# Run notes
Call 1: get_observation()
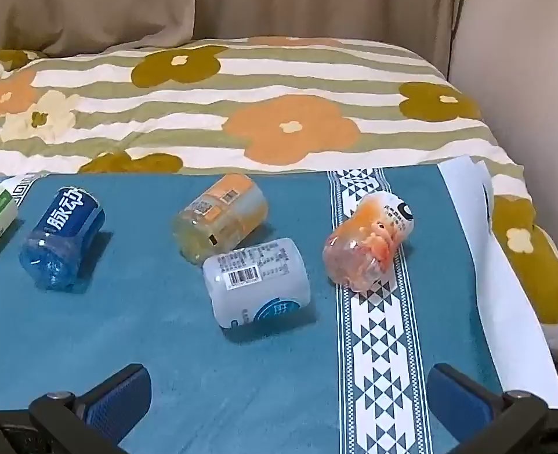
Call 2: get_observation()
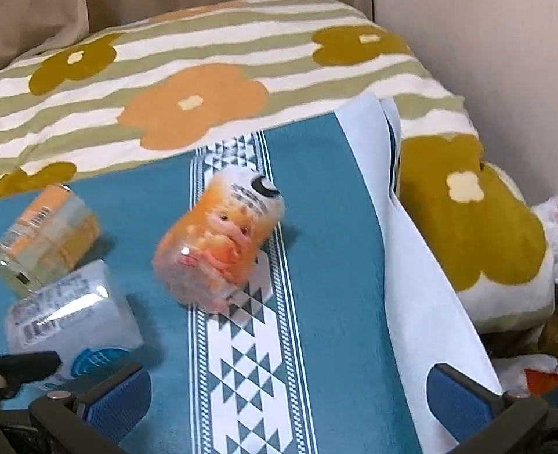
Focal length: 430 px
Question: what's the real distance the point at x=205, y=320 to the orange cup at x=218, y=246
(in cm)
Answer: Close to 5.8 cm.

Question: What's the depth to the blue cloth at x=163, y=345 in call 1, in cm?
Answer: Roughly 34.6 cm.

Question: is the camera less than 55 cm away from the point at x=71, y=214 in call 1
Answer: yes

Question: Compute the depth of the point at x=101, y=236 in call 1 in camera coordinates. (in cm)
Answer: About 44.0 cm.

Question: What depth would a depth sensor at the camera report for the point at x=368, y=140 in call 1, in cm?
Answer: Estimated at 89.0 cm.

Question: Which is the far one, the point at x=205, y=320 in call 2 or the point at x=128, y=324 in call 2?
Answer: It would be the point at x=205, y=320 in call 2.

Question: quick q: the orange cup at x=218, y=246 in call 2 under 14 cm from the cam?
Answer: no

